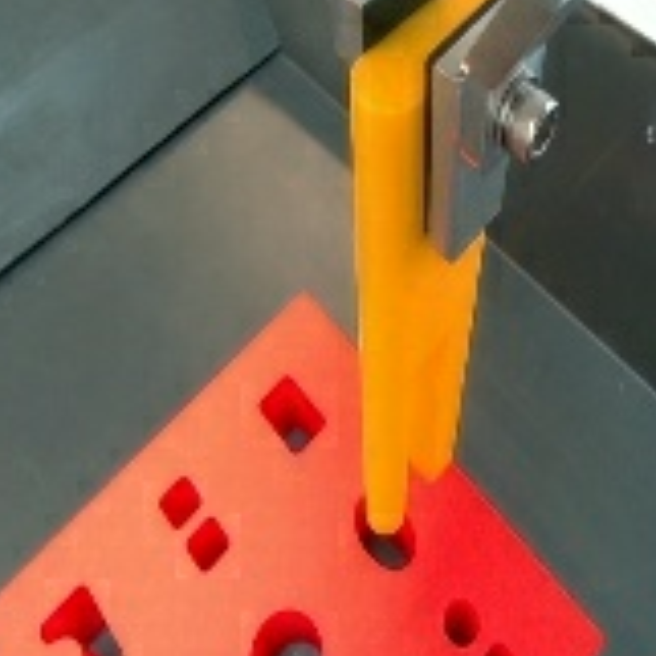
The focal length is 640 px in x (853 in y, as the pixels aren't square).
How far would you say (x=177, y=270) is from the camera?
48.5 centimetres

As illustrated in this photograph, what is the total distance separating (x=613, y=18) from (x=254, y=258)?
274 millimetres

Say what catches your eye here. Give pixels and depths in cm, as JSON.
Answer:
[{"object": "red block", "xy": [307, 633], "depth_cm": 34.7}]

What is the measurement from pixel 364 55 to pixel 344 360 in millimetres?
265

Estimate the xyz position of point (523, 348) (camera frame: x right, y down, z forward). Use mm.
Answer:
(138, 11, 437)

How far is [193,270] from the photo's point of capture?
48.4 cm

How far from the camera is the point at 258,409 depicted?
37.5 cm

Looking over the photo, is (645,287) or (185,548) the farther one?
(645,287)

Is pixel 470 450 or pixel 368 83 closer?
pixel 368 83

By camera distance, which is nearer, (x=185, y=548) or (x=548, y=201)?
(x=185, y=548)

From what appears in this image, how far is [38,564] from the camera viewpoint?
1.134ft

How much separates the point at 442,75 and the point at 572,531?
323 mm

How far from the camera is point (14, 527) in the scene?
0.408 meters

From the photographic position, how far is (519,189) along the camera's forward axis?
0.443 meters

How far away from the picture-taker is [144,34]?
0.508 m

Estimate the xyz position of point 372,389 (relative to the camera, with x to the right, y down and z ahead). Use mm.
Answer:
(13, 13, 183)

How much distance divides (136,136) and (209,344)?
0.516 feet

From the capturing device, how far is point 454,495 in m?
0.345
